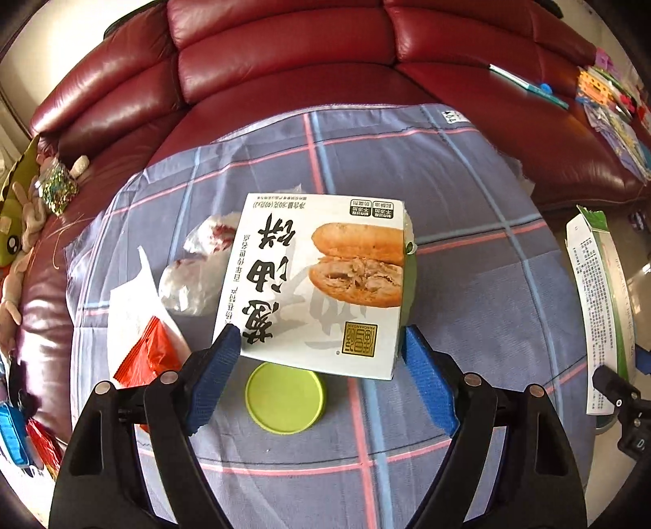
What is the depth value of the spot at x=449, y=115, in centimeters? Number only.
27.7

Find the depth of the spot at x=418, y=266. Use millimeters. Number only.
190

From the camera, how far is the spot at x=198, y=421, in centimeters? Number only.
6.4

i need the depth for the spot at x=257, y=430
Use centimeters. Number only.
15.0

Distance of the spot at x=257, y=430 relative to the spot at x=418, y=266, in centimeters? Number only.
17.8

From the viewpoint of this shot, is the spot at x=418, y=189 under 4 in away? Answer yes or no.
no

